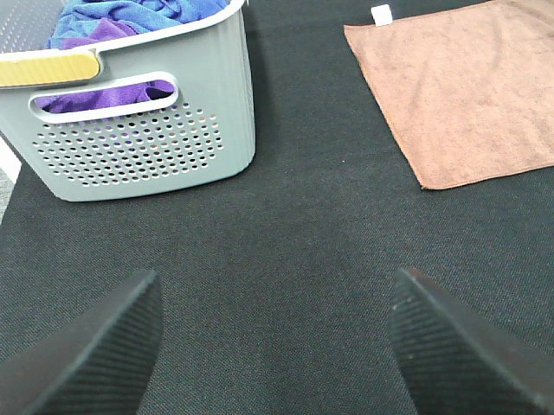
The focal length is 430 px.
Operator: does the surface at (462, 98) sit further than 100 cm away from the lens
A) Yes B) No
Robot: B
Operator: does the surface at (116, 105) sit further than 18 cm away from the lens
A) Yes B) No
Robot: A
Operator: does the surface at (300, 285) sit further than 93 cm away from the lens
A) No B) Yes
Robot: A
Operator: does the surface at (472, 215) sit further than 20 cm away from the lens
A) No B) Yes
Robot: B
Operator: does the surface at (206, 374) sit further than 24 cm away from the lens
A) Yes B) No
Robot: A
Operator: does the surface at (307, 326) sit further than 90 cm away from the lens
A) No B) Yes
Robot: A
